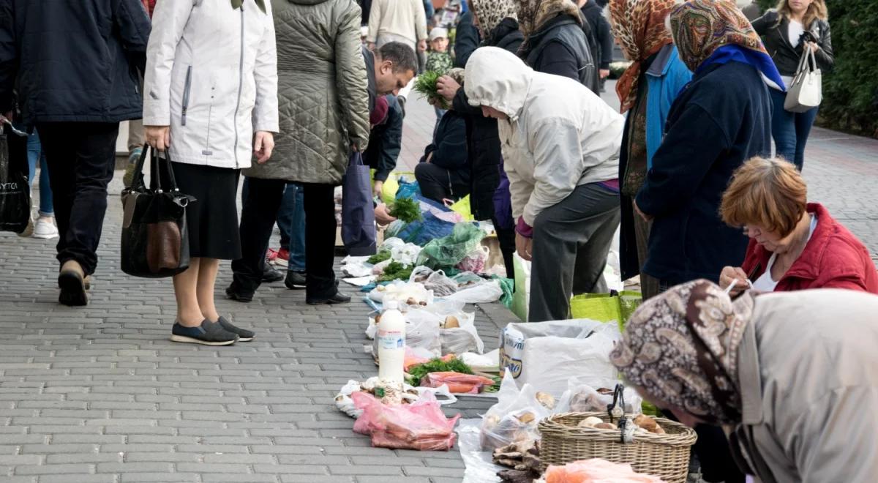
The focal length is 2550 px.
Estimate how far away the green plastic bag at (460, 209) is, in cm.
1907.8
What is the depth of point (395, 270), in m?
16.953
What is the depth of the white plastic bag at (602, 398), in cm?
1009.4
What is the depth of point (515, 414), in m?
10.297
